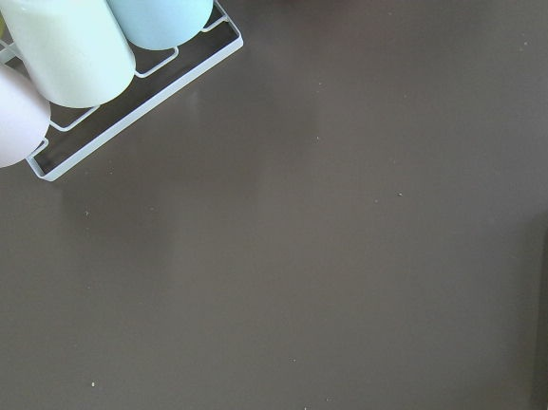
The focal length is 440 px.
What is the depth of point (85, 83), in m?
0.309
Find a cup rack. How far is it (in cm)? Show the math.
Pixel: (79, 132)
Edge pixels: (27, 160), (228, 17)
Size in pixels = sqrt((228 - 27)^2 + (160 - 17)^2) = 247 px
Actual size: about 22.8 cm
Depth = focal length * actual size / size in pixels = 440 * 22.8 / 247 = 40.6 cm
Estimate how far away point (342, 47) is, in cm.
41.4
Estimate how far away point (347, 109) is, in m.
0.407
